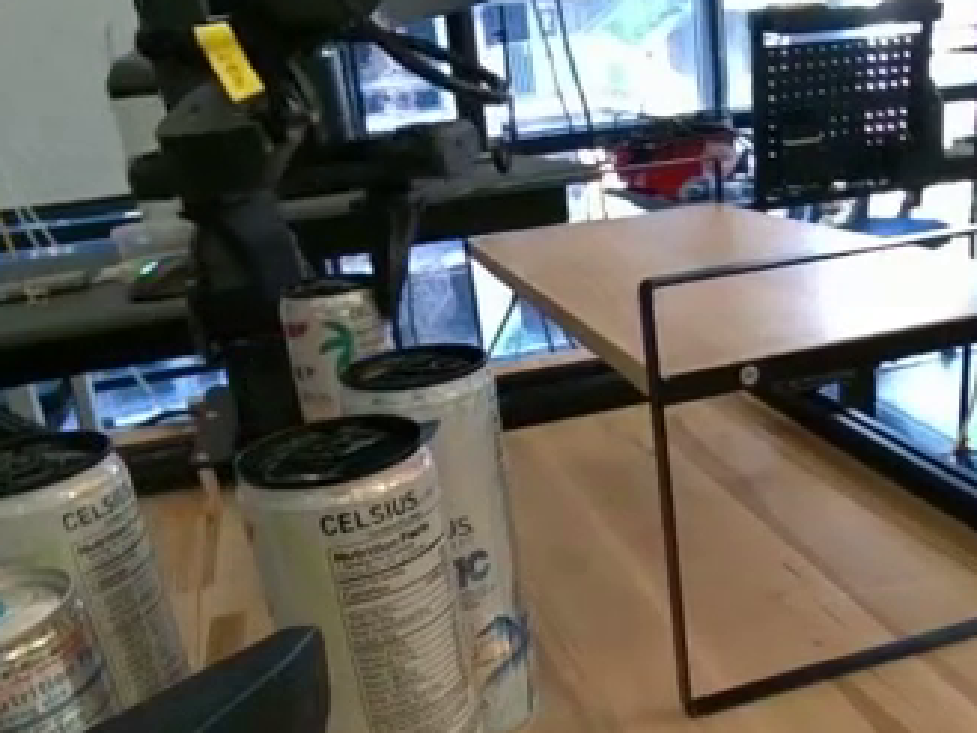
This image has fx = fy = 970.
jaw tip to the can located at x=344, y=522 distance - 6.8 inches
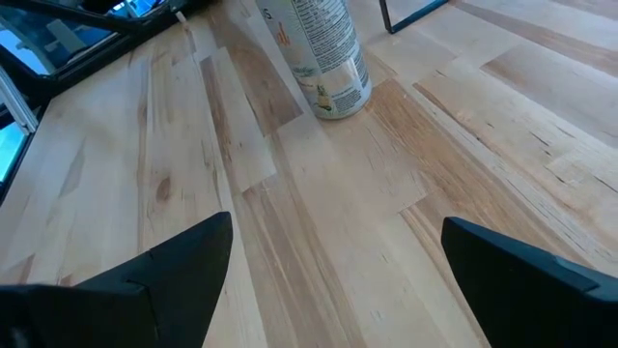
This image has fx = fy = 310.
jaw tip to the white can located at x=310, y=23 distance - 5.8 inches
